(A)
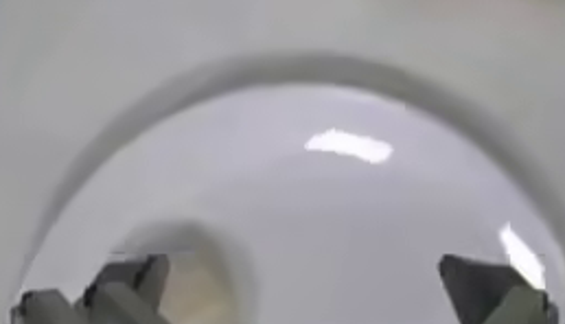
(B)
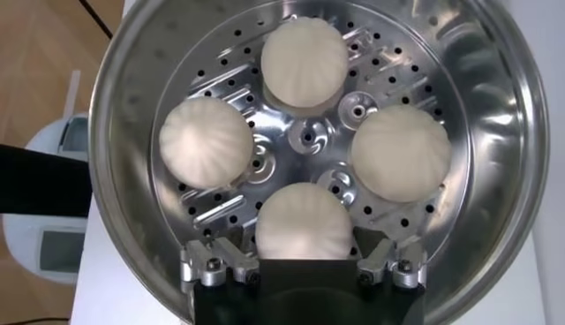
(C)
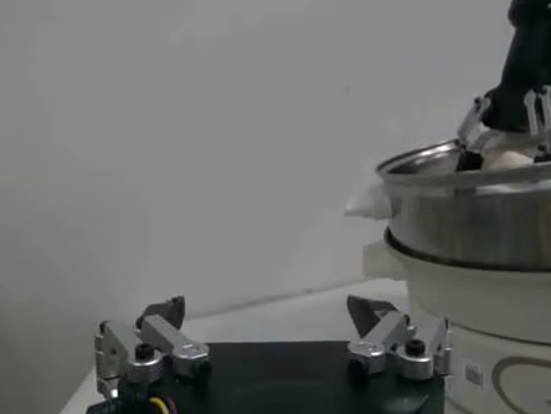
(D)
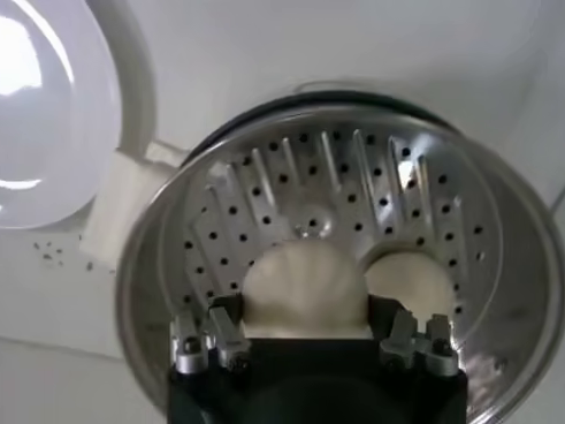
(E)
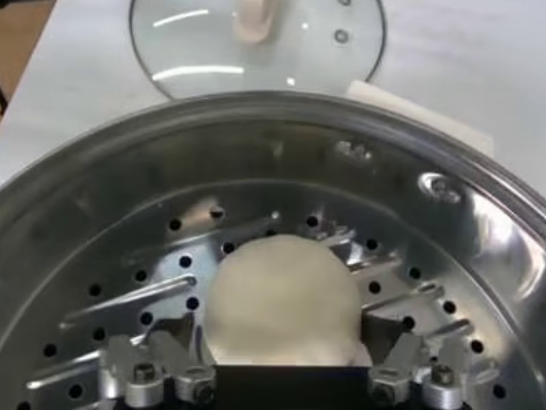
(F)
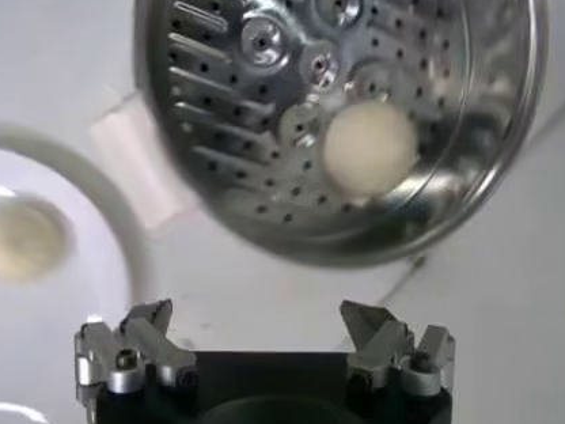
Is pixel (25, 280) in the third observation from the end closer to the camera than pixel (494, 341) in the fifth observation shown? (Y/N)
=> N
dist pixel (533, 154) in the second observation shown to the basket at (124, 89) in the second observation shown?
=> 27.8 cm
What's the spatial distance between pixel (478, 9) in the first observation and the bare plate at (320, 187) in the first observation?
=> 14.4 cm
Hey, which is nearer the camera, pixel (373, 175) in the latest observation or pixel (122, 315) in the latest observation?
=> pixel (373, 175) in the latest observation
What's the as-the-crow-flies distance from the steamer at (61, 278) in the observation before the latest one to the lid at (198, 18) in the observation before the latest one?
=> 36.4 cm
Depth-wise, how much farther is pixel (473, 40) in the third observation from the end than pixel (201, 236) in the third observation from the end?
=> 7.0 cm
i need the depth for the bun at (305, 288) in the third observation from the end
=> 22.6 cm
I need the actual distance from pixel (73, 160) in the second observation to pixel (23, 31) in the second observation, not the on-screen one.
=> 103.2 cm
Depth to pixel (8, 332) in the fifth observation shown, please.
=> 20.8 cm
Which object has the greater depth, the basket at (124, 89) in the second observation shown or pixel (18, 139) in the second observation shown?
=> pixel (18, 139) in the second observation shown
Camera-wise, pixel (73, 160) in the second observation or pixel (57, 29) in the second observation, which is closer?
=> pixel (73, 160) in the second observation
